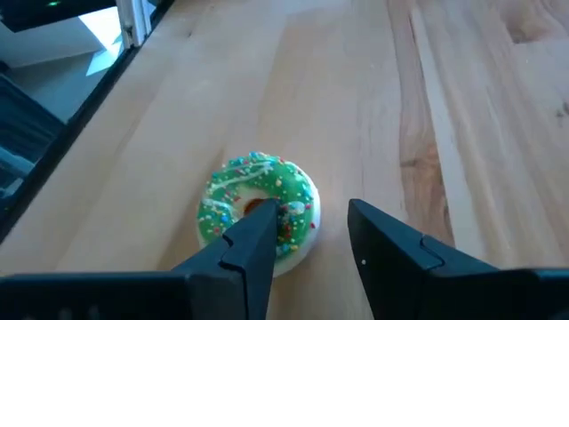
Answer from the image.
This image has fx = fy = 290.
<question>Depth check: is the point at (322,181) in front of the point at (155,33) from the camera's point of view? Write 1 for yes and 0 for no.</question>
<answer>1</answer>
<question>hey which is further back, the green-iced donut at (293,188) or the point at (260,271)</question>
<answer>the green-iced donut at (293,188)</answer>
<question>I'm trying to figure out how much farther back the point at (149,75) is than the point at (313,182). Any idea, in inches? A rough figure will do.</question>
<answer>4 in</answer>
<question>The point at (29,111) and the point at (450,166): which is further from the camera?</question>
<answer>the point at (29,111)</answer>
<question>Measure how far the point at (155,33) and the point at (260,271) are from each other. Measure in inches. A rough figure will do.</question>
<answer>11 in</answer>
